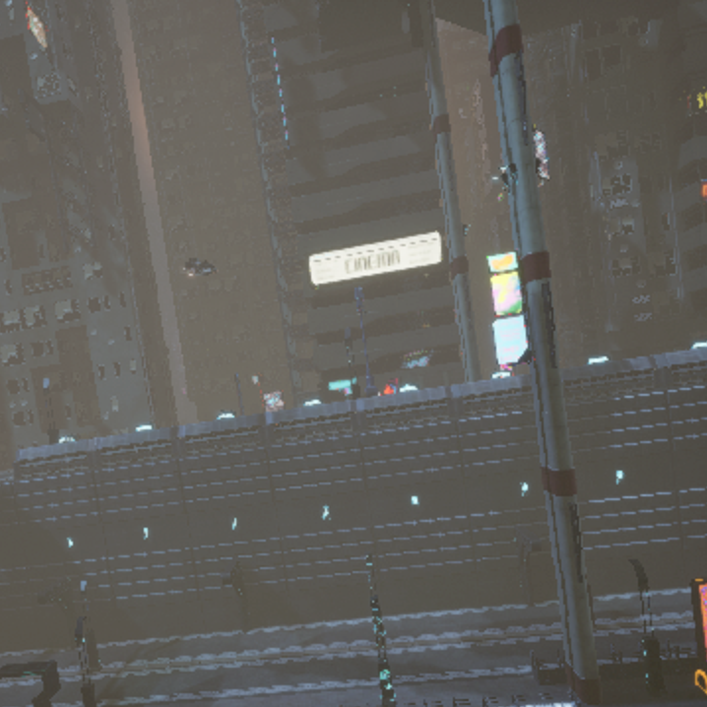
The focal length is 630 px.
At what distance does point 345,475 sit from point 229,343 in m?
41.5

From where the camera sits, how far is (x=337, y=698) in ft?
95.4

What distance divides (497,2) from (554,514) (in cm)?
2123

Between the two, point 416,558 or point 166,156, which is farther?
point 166,156

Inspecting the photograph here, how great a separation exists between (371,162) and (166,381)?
1072 inches

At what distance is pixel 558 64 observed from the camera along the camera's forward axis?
2152 inches

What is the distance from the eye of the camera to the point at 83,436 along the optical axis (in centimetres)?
5479

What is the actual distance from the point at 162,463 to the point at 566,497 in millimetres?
24722

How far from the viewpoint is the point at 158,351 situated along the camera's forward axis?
199ft

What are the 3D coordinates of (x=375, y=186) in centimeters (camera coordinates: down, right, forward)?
(-1273, 118, 5287)

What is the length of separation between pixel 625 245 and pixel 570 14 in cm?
1638

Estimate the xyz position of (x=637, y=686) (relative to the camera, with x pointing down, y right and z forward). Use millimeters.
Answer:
(14892, 12340, 28429)

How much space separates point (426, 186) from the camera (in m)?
52.9

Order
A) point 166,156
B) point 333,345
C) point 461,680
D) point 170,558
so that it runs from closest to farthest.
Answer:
point 461,680 → point 170,558 → point 333,345 → point 166,156

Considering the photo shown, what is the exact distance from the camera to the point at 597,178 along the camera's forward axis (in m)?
52.6

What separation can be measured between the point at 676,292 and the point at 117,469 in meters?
44.0

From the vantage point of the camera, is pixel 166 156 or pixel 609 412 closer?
pixel 609 412

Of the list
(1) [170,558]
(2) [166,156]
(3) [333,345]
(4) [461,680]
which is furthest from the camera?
(2) [166,156]

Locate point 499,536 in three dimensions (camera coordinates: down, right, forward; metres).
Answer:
(11.63, 8.79, 39.90)

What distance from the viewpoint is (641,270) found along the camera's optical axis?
5236cm

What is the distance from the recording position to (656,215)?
54076 millimetres

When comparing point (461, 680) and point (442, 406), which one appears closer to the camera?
point (461, 680)

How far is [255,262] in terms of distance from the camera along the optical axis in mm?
78631
